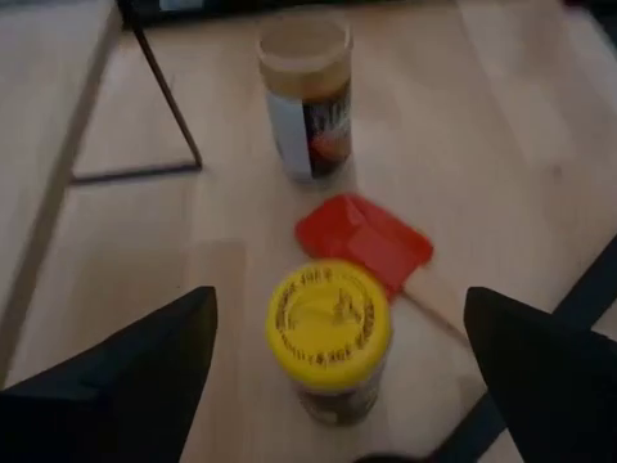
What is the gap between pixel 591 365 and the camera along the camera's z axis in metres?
0.066

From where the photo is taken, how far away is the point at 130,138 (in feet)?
1.259

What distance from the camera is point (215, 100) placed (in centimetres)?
40.0

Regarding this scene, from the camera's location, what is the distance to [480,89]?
37.5cm

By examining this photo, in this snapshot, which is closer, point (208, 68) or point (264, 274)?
point (264, 274)

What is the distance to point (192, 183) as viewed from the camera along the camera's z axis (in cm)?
34.6

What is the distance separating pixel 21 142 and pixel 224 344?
16.1 centimetres

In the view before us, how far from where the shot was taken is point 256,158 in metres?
0.354

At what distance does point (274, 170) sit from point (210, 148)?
6.6 centimetres

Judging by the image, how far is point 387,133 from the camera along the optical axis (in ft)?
1.168

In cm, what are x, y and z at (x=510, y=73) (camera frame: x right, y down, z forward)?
(18.6, -14.5, 38.3)

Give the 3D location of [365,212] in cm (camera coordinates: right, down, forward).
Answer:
(4.1, -1.3, 30.2)

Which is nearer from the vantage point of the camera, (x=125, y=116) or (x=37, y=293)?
(x=37, y=293)

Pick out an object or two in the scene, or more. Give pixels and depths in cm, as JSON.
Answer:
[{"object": "yellow jar", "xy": [328, 327], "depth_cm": 15.0}, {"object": "tan jar", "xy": [306, 94], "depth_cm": 25.2}, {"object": "red spatula", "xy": [365, 238], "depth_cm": 29.0}]

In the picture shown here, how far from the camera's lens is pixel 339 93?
0.867 feet

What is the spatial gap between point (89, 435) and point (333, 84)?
0.776ft

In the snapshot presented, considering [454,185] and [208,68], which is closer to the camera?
[454,185]

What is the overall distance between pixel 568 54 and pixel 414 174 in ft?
0.686
